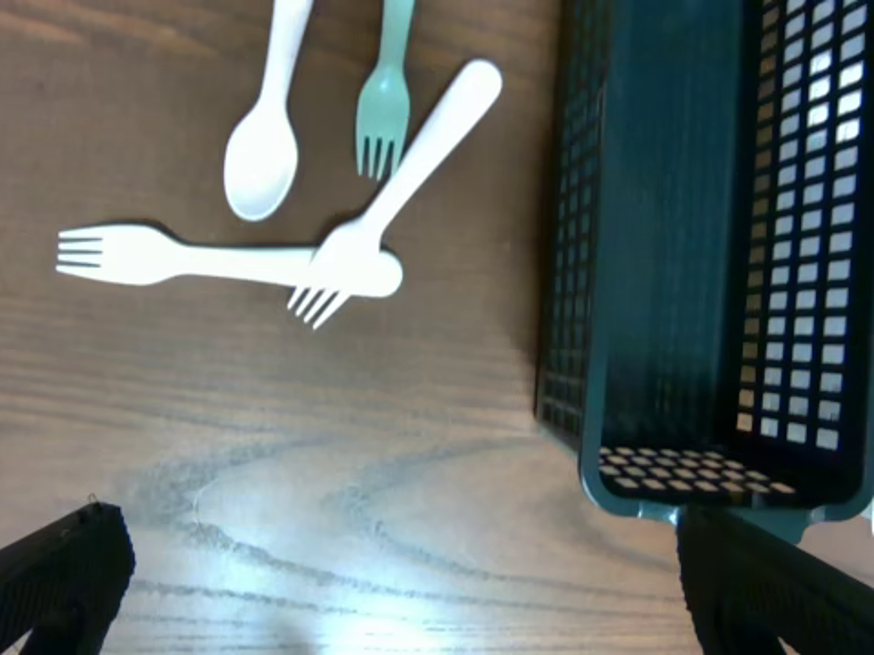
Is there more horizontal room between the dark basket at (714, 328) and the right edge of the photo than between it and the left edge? No
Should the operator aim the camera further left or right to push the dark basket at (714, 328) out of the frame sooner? Left
